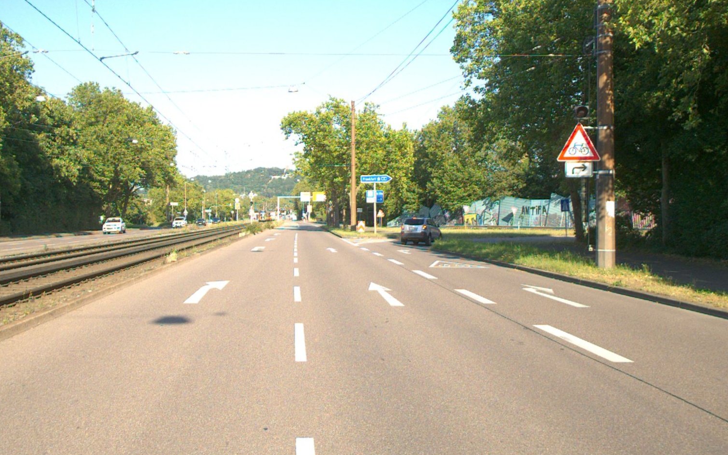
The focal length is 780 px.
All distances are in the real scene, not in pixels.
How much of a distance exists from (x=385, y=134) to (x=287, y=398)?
71791mm

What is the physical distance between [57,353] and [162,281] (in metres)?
9.48

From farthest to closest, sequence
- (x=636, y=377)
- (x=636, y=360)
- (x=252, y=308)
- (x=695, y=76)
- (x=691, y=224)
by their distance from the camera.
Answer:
1. (x=691, y=224)
2. (x=695, y=76)
3. (x=252, y=308)
4. (x=636, y=360)
5. (x=636, y=377)

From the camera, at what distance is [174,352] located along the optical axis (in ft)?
28.9

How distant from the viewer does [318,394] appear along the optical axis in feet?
22.4

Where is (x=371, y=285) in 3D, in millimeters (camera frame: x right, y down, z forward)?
(158, 1254, 17837)

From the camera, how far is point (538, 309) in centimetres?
1358

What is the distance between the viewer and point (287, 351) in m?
9.06

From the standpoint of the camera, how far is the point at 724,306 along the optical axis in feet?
43.4

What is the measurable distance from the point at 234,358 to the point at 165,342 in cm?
134

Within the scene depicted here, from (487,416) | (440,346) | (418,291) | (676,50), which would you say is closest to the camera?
(487,416)

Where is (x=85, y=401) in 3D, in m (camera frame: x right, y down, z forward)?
(-2.31, 1.38, 6.42)

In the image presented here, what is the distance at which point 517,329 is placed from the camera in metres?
11.1

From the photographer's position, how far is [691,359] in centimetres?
895

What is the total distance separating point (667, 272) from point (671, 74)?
24.1 feet

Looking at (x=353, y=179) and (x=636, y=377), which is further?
(x=353, y=179)

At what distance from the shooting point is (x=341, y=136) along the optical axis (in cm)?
7472

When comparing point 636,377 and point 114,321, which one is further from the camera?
point 114,321

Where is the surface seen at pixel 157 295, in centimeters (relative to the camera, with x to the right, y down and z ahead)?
(-396, 124, 1490)

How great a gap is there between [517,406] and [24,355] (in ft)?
17.5

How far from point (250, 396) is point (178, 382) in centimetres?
89

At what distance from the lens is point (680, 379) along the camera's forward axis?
25.9 ft

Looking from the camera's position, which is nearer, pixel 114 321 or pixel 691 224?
pixel 114 321
